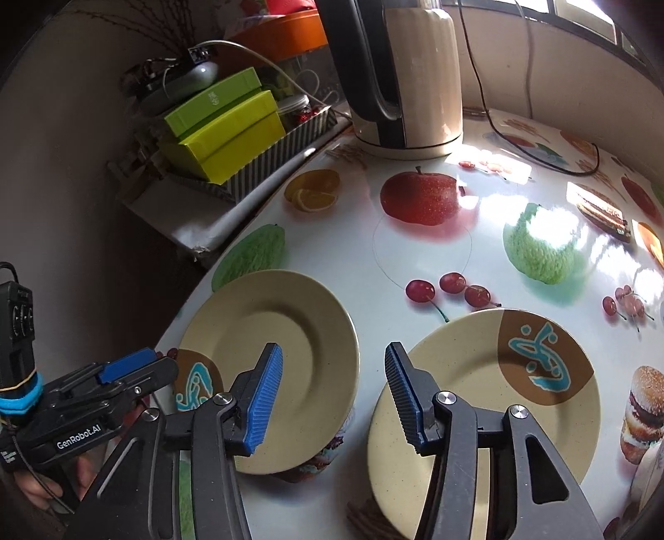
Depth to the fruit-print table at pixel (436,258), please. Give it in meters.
About 0.181 m.
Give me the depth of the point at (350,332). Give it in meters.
About 0.150 m.
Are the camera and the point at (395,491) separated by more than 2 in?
Yes.
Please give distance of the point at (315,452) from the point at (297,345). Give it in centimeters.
About 7.2 cm.
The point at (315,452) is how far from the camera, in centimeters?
About 11.8 cm.
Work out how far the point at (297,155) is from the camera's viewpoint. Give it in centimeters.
About 34.3 cm.
